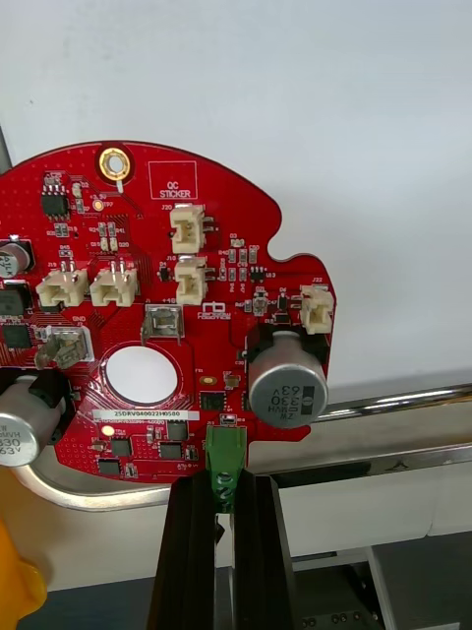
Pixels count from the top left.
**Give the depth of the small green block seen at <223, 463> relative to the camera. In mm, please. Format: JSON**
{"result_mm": 103}

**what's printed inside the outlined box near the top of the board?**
the words "qc sticker"

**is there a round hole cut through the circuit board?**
yes, there's a big round hole in the board that shows the pale surface behind it.

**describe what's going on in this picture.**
a red circuit board with lots of small parts on it is in front of a pale surface, with black gripper fingers reaching up to a green piece at its lower edge. there's a shiny metal rail or edge behind the board, and something yellow-orange pokes in at the lower left.

